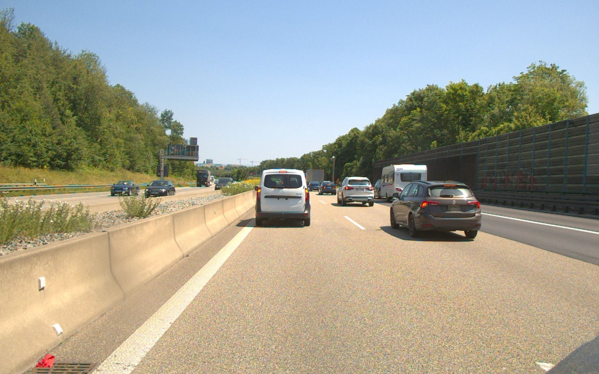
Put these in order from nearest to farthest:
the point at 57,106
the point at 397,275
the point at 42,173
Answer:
the point at 397,275 < the point at 42,173 < the point at 57,106

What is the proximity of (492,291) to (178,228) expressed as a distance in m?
5.89

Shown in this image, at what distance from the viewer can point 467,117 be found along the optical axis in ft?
226

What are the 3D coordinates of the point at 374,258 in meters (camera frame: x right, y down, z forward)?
(1.41, 1.29, 9.92)

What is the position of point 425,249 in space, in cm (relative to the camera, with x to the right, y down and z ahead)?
(271, 128, 1132)

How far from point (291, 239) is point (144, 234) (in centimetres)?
546

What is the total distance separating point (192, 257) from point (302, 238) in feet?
12.9

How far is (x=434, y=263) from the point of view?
30.9 feet

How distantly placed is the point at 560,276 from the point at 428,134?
6129cm

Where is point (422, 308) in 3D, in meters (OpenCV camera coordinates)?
(1.45, 1.36, 6.23)

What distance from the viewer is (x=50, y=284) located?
4.84 m

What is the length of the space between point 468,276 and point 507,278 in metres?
0.58

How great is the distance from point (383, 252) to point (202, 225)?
15.1 ft

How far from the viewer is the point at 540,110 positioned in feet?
149

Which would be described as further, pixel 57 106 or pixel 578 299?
pixel 57 106

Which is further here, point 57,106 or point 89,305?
point 57,106

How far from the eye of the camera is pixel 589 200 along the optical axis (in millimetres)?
24708

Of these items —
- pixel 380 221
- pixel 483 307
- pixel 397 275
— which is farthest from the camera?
pixel 380 221

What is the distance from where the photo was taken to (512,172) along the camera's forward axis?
3700cm

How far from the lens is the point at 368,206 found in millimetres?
28735

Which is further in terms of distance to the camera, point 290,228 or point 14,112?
point 14,112

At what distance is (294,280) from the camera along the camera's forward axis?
7.86 m

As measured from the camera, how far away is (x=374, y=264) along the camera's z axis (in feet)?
30.2
